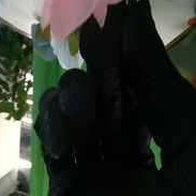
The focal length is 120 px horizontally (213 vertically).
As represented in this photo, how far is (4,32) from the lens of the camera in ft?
8.010

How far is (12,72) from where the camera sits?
259.6 centimetres

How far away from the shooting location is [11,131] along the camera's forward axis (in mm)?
3086

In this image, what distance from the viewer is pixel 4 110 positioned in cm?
262.2

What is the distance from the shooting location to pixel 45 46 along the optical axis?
0.192 meters

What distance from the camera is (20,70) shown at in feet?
8.945

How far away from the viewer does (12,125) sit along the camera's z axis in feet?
10.137

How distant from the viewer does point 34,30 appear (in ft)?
0.616

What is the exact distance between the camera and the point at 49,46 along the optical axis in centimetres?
19.4
